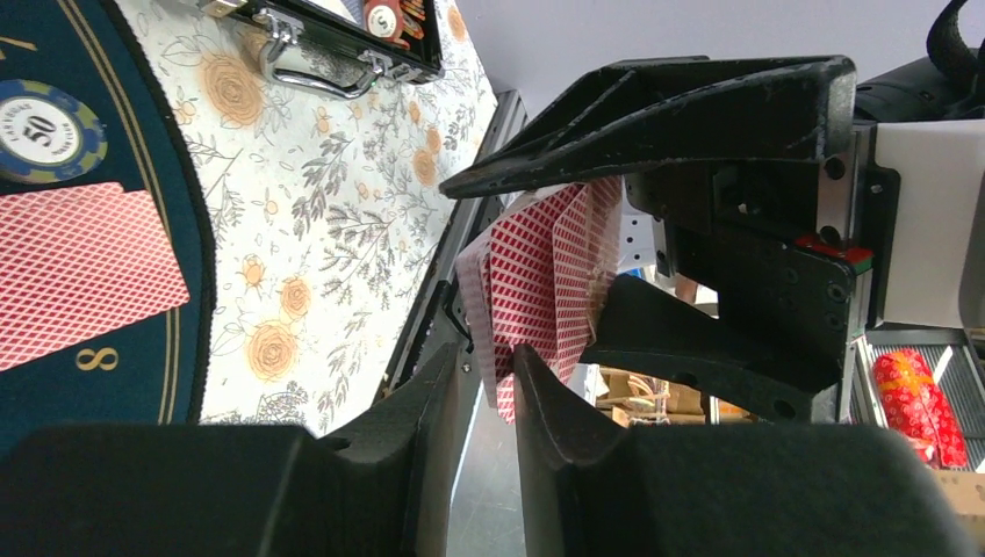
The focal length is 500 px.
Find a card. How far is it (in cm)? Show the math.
Pixel: (91, 277)
Edge pixels: (47, 203), (96, 336)
Apparent size = √((96 - 47)² + (336 - 203)²) = 142 px
True size ≈ 6.4 cm
Distance = focal length × true size / apparent size = 500 × 6.4 / 142 = 22.5 cm
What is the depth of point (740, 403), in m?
0.173
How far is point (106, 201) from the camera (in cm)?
24.4
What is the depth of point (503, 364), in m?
0.144
